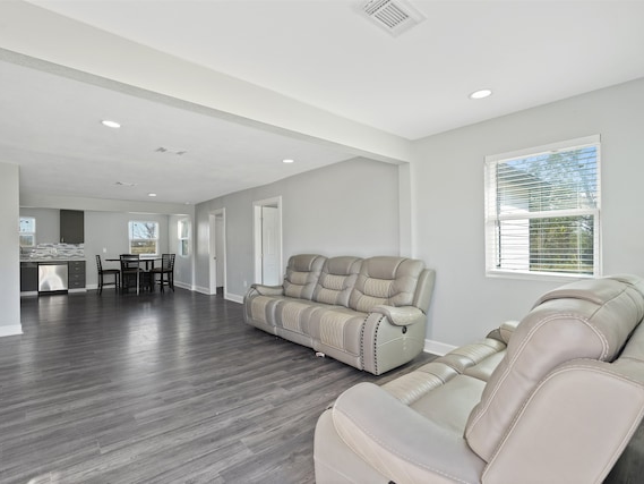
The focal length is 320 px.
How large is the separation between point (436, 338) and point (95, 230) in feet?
31.1

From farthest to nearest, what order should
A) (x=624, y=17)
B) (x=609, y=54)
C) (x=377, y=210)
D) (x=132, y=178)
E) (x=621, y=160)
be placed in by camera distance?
(x=132, y=178) > (x=377, y=210) > (x=621, y=160) > (x=609, y=54) > (x=624, y=17)

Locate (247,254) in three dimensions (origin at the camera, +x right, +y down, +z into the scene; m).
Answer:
(-1.50, 0.25, 6.45)

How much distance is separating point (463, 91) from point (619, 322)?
6.85ft

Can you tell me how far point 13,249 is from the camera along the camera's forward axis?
4.34 metres

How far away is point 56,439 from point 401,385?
7.13 feet

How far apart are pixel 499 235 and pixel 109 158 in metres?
4.55

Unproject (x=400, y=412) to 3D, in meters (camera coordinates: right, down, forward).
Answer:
(0.27, 0.59, 1.12)

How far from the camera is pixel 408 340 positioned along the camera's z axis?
3154 mm

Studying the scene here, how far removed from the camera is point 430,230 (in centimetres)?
354

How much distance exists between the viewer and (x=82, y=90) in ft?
7.51

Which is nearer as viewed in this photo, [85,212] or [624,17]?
[624,17]

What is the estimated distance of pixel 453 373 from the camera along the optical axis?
192 centimetres

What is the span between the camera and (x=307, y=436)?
2.04m

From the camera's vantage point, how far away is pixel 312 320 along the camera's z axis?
3.45 metres

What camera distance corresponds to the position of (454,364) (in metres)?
2.02

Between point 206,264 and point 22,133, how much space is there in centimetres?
507

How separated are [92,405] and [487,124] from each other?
163 inches

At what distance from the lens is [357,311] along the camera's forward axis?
11.8 ft

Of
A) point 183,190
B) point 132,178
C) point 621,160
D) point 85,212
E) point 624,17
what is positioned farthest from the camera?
point 85,212

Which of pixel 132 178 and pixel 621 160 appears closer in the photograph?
pixel 621 160

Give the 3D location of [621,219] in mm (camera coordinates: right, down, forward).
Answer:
(2213, -166, 2408)

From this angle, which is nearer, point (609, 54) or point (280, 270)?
point (609, 54)
